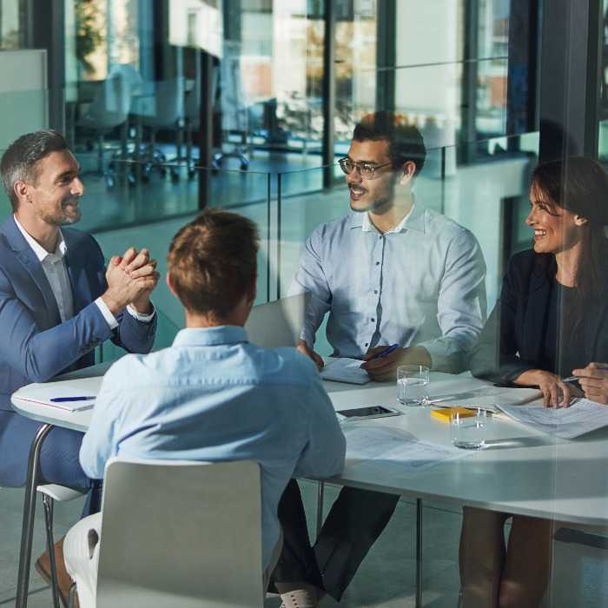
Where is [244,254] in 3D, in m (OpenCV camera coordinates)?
(-0.11, -0.09, 2.92)

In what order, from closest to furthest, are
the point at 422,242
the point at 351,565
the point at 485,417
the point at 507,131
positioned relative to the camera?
the point at 485,417
the point at 351,565
the point at 422,242
the point at 507,131

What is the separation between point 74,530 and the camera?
3286mm

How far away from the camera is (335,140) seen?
13519mm

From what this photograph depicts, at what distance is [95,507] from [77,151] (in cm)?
824

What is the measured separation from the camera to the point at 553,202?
166 inches

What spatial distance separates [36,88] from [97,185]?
96 centimetres

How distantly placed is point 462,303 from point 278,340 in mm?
1451

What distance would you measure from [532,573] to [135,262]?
1.47 metres

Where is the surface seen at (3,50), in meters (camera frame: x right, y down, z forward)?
(-1.76, -1.48, 9.42)

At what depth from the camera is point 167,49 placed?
42.4ft

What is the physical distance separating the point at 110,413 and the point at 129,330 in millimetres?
1883

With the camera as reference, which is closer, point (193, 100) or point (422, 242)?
point (422, 242)

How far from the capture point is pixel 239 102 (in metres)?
13.2

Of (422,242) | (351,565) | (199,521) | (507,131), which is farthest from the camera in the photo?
(507,131)

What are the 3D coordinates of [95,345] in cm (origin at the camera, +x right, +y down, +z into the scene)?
(-56, 11, 436)

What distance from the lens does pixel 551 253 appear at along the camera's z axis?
14.2ft

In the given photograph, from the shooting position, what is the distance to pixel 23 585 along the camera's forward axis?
4.05 metres

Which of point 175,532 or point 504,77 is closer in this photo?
point 175,532

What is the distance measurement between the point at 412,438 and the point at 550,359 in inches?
36.0

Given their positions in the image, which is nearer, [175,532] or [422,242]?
[175,532]

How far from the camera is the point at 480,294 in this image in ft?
17.5

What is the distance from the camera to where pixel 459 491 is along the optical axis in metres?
2.91
